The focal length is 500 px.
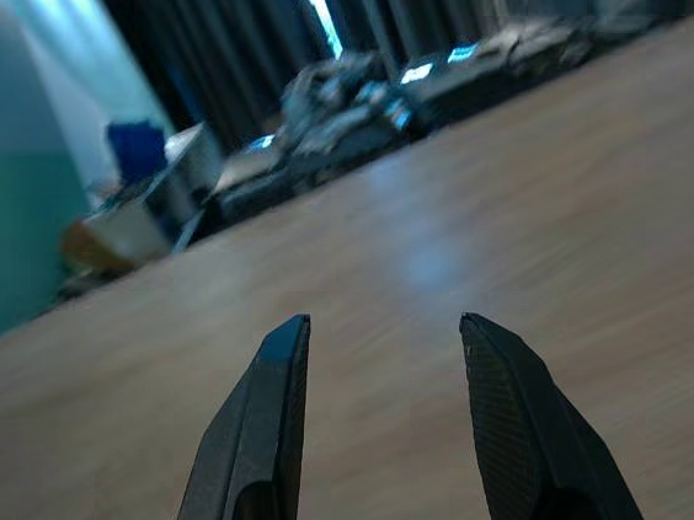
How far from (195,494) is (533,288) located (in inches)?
10.59

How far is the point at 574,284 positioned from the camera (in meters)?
0.29

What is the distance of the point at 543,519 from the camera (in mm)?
69

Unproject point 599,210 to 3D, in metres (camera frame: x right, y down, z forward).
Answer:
(0.172, -0.033, 0.340)

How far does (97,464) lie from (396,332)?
21.7 cm

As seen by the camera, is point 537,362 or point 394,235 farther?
point 394,235

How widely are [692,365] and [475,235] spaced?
181 mm

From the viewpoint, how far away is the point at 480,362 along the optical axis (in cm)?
9.6

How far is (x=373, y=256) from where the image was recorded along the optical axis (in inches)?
16.26

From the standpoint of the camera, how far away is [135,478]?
11.55 inches

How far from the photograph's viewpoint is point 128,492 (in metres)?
0.29

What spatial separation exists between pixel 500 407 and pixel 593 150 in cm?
39.5

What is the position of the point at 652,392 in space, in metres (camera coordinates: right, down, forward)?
(0.130, 0.057, 0.212)

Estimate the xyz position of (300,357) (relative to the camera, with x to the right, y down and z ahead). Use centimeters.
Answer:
(-0.8, 1.7, 8.6)

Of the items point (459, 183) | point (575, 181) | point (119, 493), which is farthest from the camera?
point (459, 183)

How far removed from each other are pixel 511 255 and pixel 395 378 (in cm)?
12.3

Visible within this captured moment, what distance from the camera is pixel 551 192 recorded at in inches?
15.20

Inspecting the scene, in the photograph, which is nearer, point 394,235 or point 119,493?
point 119,493

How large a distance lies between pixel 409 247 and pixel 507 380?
12.78 inches

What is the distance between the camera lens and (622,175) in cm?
36.6

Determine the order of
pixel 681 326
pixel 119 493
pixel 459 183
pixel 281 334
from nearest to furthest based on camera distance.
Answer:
1. pixel 281 334
2. pixel 681 326
3. pixel 119 493
4. pixel 459 183

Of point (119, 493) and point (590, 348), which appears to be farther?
point (119, 493)

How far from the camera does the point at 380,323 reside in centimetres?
32.8
